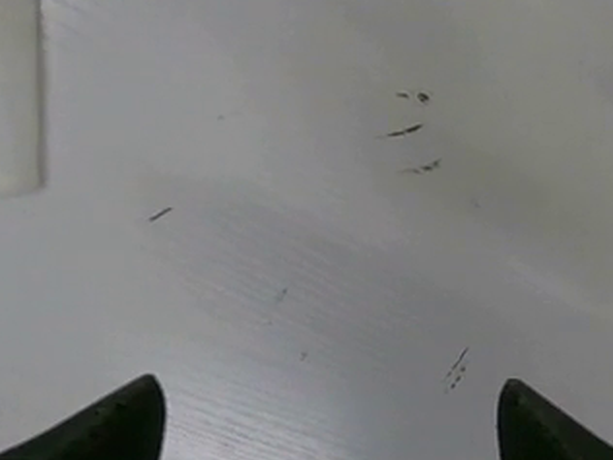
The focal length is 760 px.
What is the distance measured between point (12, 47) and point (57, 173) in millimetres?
36

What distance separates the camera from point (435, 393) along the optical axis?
0.272 meters

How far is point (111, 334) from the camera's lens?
0.802 feet

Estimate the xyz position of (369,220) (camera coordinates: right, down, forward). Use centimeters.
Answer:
(2.0, -0.3, 25.0)

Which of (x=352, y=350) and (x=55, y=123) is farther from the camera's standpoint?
(x=352, y=350)

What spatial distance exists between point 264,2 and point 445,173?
0.254 feet

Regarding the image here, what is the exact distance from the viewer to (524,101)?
24.9 cm

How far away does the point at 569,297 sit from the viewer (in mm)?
271

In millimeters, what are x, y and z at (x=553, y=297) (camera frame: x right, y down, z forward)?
(88, 25, 270)

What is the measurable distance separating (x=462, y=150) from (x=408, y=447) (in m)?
0.110

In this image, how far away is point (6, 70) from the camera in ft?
0.720

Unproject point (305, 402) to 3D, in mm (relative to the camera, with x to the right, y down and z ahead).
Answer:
(-1, 61, 263)

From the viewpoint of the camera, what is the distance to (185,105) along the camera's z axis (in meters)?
0.231

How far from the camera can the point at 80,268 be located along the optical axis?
0.237 metres

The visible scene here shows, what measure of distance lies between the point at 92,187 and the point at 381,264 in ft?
0.309

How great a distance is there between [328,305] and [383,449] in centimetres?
6.1

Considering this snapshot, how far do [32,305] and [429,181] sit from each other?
0.131 meters

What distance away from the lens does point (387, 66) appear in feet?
0.783

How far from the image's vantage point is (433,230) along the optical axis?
0.255 meters
